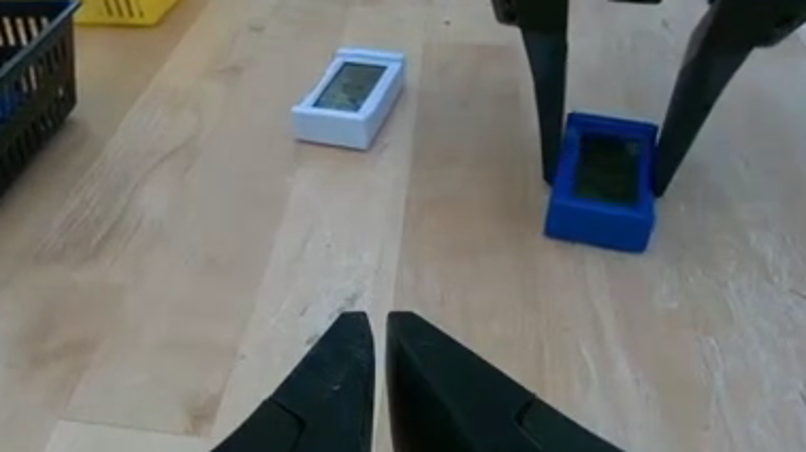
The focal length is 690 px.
Query: Grasp planning: width of the blue block at pixel (598, 216)? Use inches. Just the number.
Result: 1.3
Query: Tell me which of the blue block at pixel (598, 216) and the small display at pixel (348, 90) sits nearer to the lens.
Result: blue block
